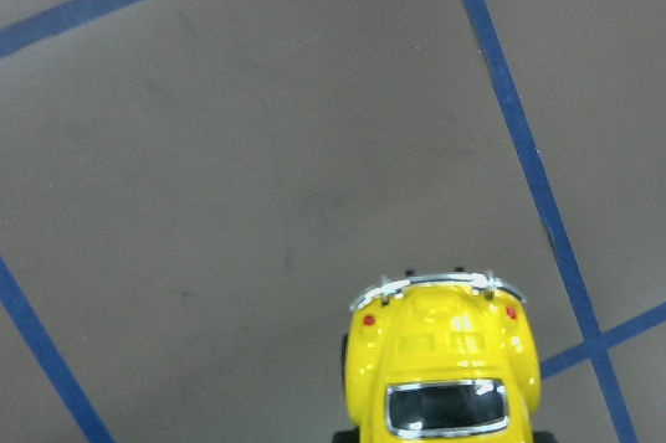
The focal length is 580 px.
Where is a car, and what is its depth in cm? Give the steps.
Pixel: (442, 375)
Edge pixels: (348, 412), (532, 412)
Size in the image = 532 - 348 = 184 px
Physical size ≈ 4.4 cm
Depth = focal length * physical size / size in the image = 580 * 4.4 / 184 = 13.9 cm
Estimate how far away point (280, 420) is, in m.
0.28
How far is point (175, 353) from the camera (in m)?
0.27
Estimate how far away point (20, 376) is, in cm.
25.8
